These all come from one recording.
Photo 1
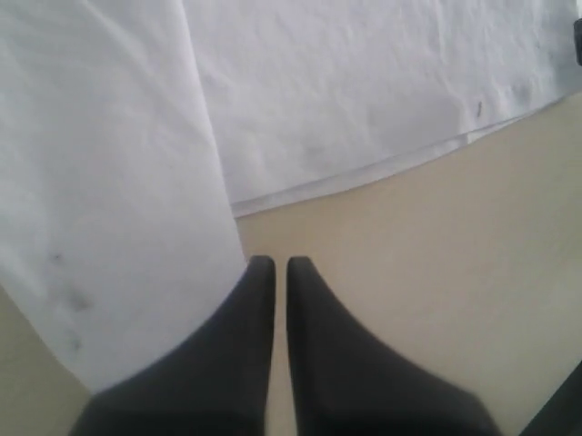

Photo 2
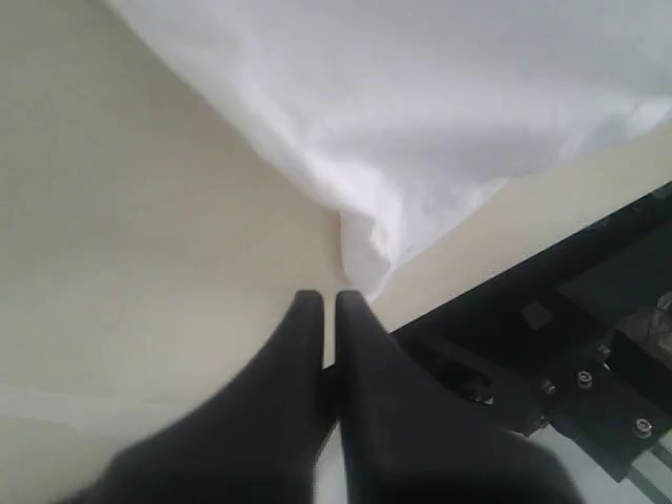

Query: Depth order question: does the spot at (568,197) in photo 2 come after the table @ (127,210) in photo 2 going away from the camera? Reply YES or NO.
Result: YES.
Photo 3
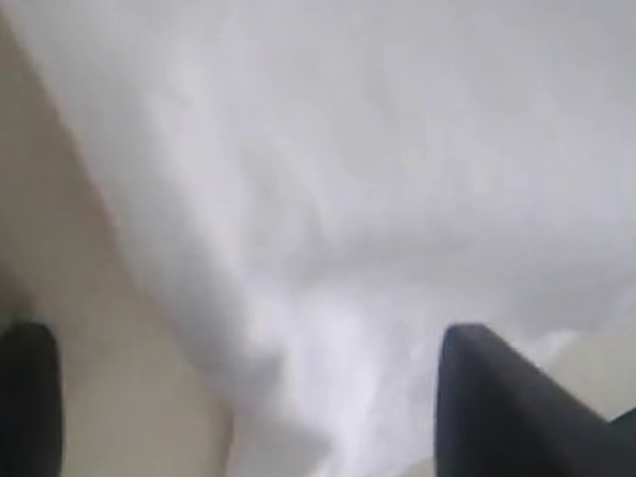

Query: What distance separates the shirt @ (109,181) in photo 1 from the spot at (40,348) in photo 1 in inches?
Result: 2.7
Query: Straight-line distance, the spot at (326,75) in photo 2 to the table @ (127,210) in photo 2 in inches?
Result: 3.2
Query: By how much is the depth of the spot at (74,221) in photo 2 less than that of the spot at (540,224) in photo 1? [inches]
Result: 5.2
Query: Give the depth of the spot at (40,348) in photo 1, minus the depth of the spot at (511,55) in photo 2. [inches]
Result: -1.8
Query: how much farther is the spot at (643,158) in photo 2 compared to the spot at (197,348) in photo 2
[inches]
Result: 4.3
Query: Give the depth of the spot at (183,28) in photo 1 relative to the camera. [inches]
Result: 7.5
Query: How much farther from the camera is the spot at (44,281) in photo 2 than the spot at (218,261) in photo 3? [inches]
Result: 1.5
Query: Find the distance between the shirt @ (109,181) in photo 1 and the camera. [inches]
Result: 7.1
